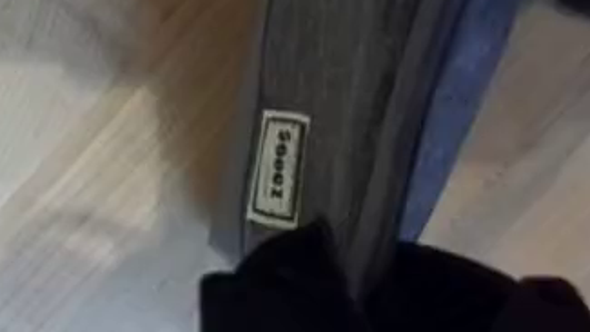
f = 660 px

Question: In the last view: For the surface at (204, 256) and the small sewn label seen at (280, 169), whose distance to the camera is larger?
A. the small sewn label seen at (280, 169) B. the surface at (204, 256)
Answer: B. the surface at (204, 256)

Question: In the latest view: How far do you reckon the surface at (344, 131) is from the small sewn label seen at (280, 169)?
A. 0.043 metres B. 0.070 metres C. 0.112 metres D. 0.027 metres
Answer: A. 0.043 metres

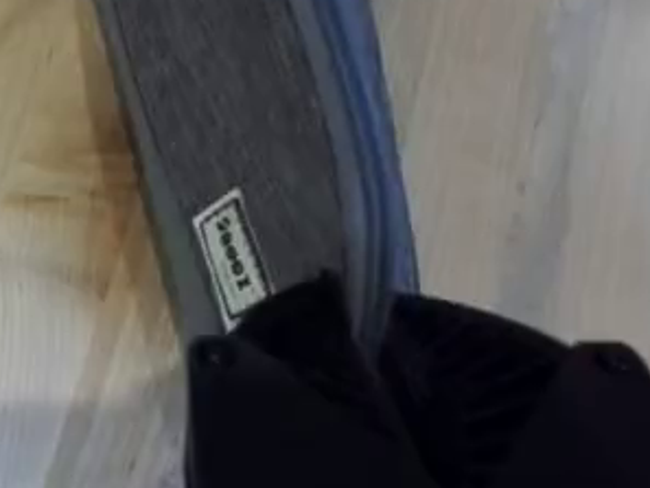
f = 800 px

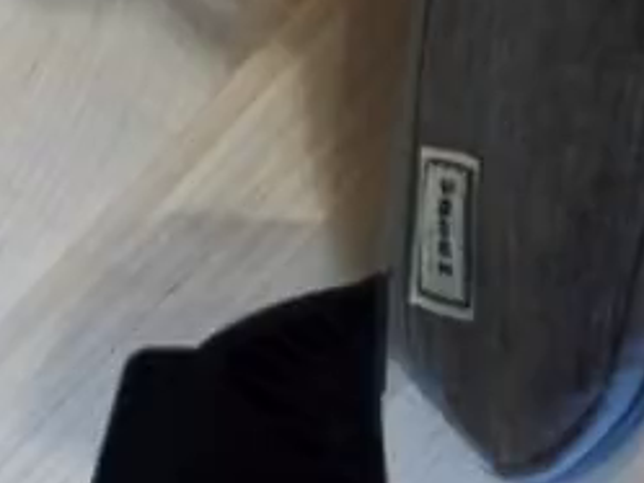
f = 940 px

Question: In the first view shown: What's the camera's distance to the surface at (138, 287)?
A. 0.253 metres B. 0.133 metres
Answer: A. 0.253 metres

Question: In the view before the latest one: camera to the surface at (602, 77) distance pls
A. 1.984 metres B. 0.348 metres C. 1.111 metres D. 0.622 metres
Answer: B. 0.348 metres

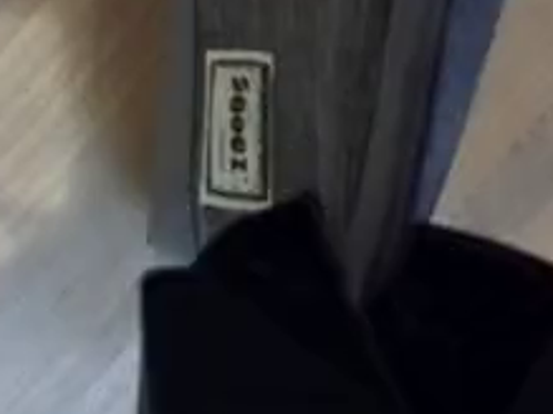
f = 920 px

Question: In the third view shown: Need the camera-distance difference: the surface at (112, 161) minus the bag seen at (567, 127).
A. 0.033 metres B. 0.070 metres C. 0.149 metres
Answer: B. 0.070 metres

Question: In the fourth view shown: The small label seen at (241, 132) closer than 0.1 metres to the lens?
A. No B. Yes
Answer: A. No

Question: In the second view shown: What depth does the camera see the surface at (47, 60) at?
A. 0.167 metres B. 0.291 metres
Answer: B. 0.291 metres

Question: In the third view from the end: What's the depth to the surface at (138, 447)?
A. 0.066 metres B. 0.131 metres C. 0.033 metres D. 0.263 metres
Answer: D. 0.263 metres

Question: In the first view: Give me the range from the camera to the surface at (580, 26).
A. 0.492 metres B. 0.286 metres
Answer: B. 0.286 metres

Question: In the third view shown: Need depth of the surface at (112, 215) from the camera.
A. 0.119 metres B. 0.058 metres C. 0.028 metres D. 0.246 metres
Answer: D. 0.246 metres

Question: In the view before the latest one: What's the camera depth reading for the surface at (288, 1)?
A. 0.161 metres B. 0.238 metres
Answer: B. 0.238 metres

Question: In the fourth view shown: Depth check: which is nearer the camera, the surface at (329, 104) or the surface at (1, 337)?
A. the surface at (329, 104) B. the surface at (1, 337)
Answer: A. the surface at (329, 104)

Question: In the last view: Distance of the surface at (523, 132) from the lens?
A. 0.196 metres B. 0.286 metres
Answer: B. 0.286 metres

